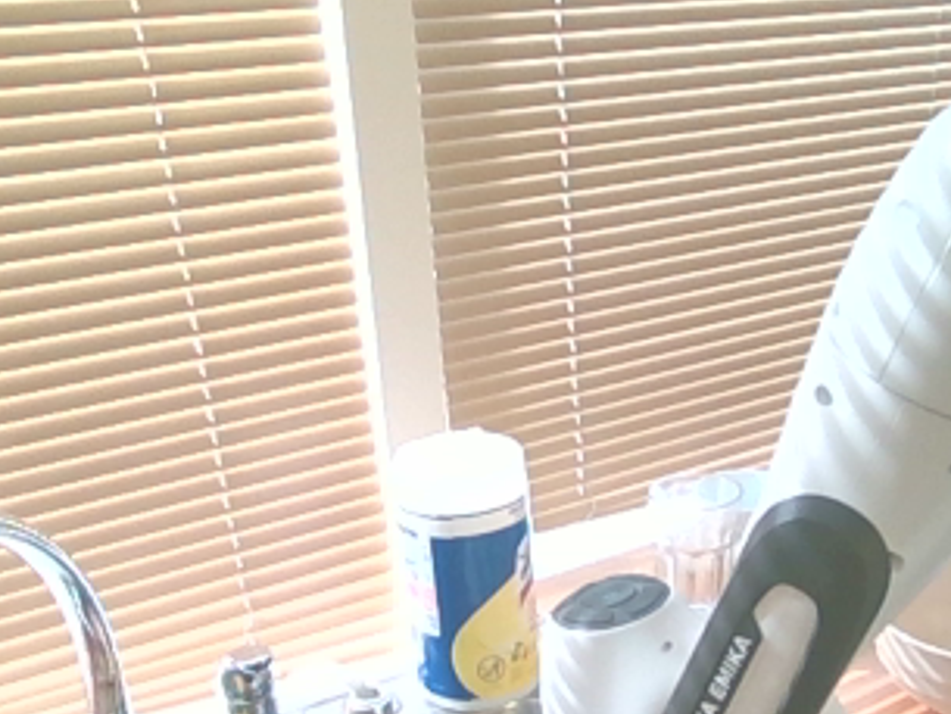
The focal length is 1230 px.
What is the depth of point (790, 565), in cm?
51.2
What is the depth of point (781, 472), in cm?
53.1
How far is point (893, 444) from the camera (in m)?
0.501
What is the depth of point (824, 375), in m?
0.521
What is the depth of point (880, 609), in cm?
51.6
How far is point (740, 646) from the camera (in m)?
0.533
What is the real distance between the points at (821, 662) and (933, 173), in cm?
20.1
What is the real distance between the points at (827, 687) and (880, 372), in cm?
13.4
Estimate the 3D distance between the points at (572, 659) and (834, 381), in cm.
23.6
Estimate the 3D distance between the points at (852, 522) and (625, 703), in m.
0.217
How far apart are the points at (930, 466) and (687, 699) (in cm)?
14.9
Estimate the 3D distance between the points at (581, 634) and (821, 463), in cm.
20.1
